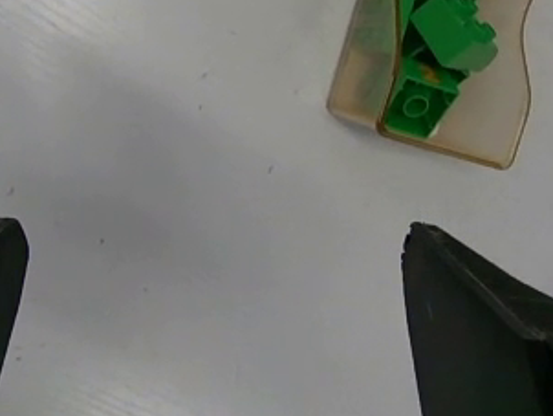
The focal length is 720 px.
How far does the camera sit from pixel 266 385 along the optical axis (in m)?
0.418

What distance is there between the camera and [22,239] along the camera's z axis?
0.489ft

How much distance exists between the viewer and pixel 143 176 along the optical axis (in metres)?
0.362

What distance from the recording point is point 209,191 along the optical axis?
0.377 m

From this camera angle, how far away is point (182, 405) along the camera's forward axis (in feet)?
1.318

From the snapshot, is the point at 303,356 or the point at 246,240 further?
the point at 303,356

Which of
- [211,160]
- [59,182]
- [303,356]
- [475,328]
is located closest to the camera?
[475,328]

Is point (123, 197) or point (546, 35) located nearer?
point (123, 197)

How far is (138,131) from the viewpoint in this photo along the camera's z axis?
35.5 centimetres

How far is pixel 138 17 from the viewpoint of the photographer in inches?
13.44

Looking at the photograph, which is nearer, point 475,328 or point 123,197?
point 475,328

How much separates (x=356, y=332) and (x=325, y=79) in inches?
5.91

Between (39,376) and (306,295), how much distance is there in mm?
150

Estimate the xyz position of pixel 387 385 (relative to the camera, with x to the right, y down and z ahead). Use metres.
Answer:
(0.066, 0.107, 0.449)

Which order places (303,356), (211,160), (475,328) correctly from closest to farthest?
(475,328) → (211,160) → (303,356)

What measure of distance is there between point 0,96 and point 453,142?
0.816 feet

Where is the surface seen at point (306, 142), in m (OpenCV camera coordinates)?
(0.016, -0.036, 0.390)

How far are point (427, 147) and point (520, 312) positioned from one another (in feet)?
0.831

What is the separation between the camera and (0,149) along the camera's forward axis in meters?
0.334

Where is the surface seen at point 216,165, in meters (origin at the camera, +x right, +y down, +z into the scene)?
(-0.031, -0.022, 0.375)

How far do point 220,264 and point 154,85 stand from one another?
103 mm

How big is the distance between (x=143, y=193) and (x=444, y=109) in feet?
0.518

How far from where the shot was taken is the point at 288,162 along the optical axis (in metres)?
0.389
